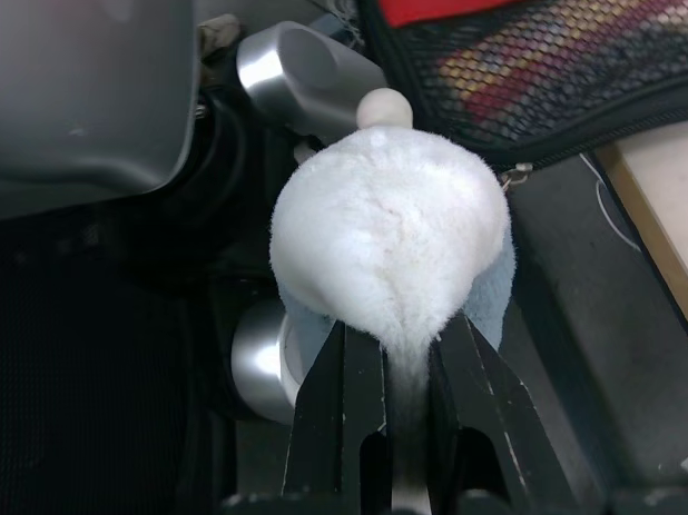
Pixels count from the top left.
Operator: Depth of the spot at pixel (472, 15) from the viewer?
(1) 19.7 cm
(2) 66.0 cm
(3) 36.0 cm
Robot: 1
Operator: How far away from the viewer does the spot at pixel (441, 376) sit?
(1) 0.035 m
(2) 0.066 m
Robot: 2
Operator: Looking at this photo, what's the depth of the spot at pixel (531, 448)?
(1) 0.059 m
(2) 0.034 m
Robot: 1
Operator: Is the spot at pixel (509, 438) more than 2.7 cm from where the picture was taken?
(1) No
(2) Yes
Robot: 2
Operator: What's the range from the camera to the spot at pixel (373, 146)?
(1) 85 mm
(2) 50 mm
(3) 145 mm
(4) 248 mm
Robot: 1
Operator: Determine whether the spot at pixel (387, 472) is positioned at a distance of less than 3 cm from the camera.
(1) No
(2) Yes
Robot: 1
